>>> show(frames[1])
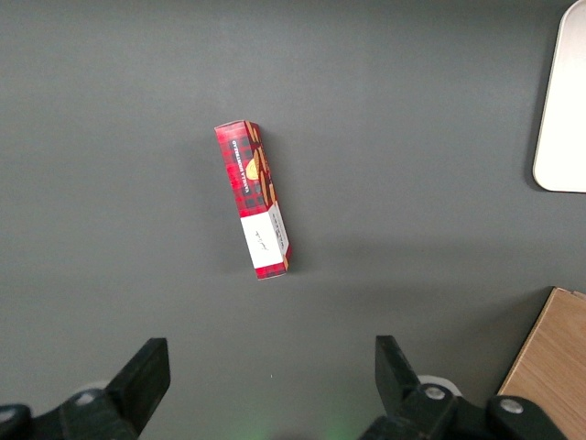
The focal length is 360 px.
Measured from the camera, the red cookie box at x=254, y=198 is 47.6 centimetres away.
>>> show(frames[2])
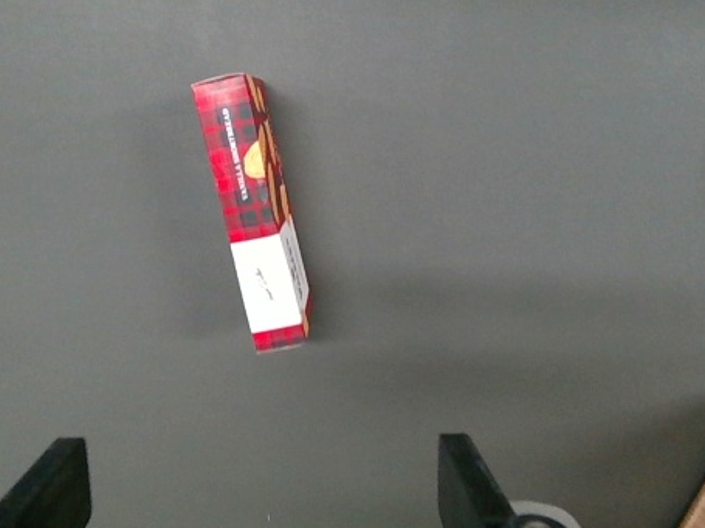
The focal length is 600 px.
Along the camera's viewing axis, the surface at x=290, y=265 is 47.7 centimetres out.
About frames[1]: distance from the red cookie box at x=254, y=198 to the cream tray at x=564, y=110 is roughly 47.3 centimetres
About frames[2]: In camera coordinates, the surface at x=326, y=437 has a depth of 60.5 centimetres.
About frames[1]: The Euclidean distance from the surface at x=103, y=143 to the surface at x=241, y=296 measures 33.4 centimetres.
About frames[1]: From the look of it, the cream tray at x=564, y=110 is 52.0 centimetres from the camera.
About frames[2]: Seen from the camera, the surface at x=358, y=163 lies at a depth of 54.4 centimetres.
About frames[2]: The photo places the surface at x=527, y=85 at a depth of 53.3 centimetres.
